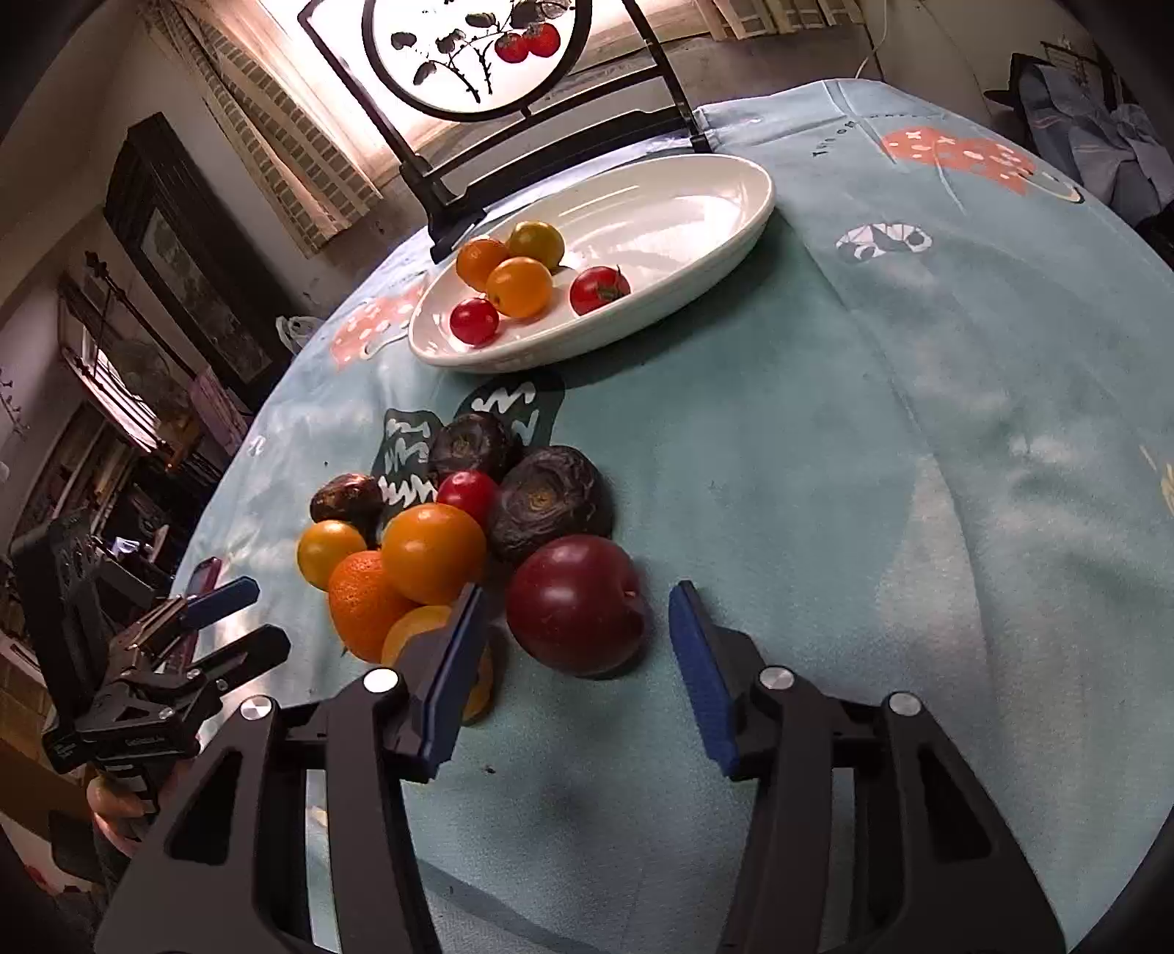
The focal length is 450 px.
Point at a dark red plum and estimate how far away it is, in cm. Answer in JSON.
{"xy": [577, 603], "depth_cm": 10.7}
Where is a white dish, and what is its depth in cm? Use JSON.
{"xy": [683, 220], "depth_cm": 26.2}
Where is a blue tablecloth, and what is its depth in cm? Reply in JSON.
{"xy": [843, 470], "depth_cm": 12.3}
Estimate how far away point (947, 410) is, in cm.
11.0
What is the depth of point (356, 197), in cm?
97.9
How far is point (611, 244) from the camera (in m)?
0.29
